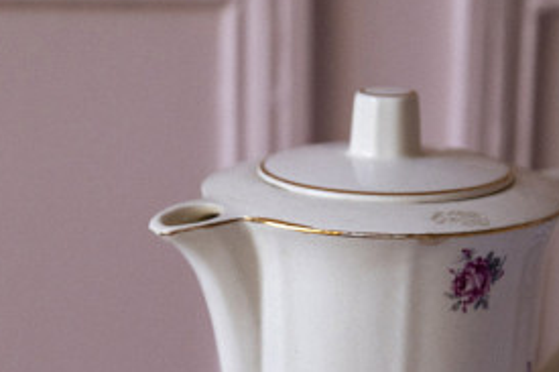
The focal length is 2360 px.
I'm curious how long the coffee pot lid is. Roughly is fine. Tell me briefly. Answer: close to 0.08m
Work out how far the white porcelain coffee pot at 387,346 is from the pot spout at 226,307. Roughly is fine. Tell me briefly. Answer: roughly 0.06m
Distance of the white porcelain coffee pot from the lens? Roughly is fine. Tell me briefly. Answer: Depth: 0.77m.
